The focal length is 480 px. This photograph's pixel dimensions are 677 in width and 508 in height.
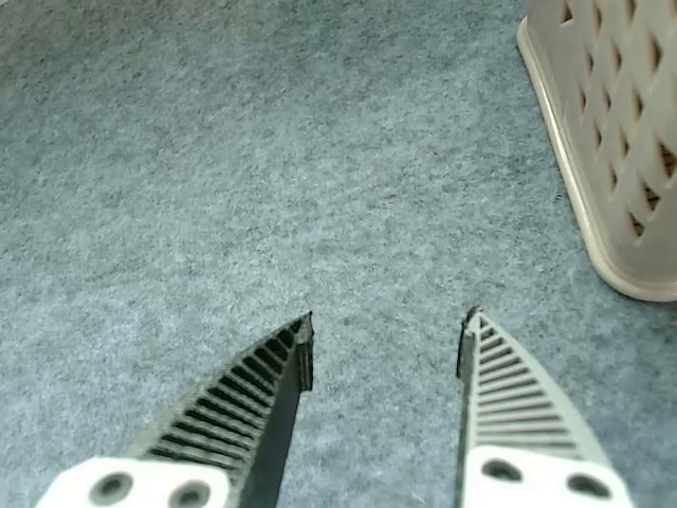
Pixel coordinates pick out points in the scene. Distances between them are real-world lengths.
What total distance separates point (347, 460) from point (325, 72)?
0.18 meters

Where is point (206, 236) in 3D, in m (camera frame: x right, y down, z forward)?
(-0.060, -0.008, 0.220)

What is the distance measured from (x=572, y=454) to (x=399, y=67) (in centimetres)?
19.9

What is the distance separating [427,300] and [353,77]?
0.404ft

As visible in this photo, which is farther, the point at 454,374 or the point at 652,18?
the point at 454,374

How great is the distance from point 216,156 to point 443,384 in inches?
6.15

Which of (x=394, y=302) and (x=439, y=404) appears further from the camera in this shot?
(x=394, y=302)

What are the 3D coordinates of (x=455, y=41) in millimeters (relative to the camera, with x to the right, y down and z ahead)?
(56, -100, 228)

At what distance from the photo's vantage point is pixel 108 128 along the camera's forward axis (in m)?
0.28

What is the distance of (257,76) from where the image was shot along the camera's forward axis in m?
0.26

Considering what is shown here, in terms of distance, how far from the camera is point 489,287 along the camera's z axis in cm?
17.2

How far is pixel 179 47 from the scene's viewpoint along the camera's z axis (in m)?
0.29

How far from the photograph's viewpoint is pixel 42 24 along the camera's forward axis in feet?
1.16

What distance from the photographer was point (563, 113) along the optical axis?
178 millimetres

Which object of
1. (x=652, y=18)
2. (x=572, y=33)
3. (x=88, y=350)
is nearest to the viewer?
(x=652, y=18)

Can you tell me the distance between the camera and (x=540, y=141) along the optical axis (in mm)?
192

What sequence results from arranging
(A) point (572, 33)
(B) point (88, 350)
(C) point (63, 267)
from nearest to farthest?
(A) point (572, 33)
(B) point (88, 350)
(C) point (63, 267)

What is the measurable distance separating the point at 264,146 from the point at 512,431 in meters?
0.19

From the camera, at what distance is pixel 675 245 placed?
5.00 inches

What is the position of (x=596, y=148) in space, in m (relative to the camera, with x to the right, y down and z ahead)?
(0.080, -0.033, 0.150)

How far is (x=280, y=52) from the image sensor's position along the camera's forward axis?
0.859ft

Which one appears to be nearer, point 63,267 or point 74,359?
point 74,359

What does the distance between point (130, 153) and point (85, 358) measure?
112mm
